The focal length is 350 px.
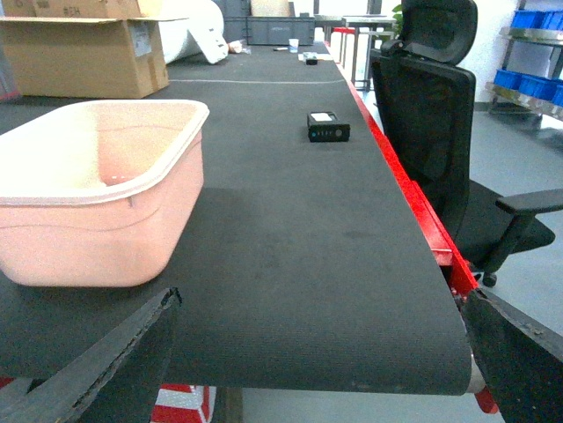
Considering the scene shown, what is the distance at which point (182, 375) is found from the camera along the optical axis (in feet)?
1.183

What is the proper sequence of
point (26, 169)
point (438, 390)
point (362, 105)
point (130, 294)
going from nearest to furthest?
point (438, 390) < point (130, 294) < point (26, 169) < point (362, 105)

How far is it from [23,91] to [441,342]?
1524 mm

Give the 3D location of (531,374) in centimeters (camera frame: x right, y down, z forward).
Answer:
(5.3, 3.4, 7.5)

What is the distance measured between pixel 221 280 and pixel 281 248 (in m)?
0.097

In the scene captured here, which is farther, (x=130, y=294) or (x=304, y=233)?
(x=304, y=233)

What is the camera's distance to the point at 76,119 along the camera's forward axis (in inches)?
21.96

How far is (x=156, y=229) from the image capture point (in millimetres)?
386

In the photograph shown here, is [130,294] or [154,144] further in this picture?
[154,144]

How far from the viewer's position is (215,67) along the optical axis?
1.859m

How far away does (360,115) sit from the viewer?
1.058m

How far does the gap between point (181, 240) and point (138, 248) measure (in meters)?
0.127

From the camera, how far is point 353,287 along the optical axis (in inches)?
16.55

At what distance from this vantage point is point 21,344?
365 millimetres

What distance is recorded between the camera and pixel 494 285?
61.62 inches

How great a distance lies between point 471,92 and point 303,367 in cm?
75.5

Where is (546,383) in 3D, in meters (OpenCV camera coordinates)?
(0.053, 0.033, 0.071)
